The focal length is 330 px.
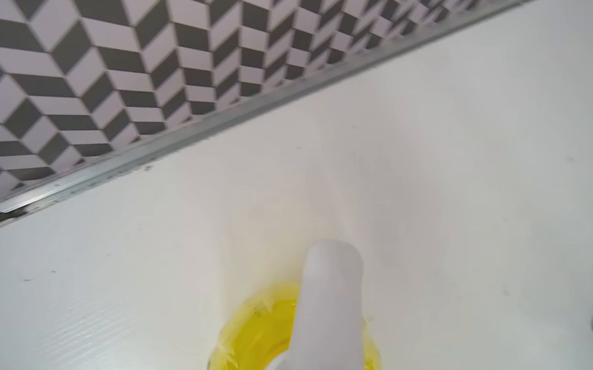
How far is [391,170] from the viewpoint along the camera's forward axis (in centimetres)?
31.1

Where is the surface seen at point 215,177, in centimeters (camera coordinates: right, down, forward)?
(-6.7, -0.5, 27.4)

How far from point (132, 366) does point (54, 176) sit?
15.1 cm

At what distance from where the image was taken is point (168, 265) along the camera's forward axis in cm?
23.9

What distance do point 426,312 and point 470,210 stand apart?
10.1cm

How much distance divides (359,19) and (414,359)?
0.902 feet

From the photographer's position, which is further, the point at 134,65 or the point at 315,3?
the point at 315,3

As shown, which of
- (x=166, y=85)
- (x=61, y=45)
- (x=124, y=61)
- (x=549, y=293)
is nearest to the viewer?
(x=61, y=45)

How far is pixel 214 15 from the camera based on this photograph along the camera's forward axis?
0.227 meters

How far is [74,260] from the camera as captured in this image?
0.744 feet

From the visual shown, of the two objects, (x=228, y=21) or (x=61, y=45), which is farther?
(x=228, y=21)

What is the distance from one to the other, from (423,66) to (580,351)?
0.280 meters

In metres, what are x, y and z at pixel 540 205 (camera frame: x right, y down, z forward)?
(0.229, 0.020, 0.331)

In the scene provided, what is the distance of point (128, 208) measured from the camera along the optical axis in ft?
0.819

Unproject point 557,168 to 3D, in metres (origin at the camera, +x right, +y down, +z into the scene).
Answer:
(0.257, -0.014, 0.352)

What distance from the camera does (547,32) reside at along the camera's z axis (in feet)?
1.389

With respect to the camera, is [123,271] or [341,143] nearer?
[123,271]

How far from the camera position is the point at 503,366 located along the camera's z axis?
0.874 feet

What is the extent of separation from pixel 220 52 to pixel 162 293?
17.5cm

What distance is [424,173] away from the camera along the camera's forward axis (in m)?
0.317

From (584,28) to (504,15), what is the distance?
0.331ft

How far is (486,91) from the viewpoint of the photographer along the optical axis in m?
0.371

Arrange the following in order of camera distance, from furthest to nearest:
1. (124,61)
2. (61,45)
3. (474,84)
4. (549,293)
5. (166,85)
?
1. (474,84)
2. (549,293)
3. (166,85)
4. (124,61)
5. (61,45)
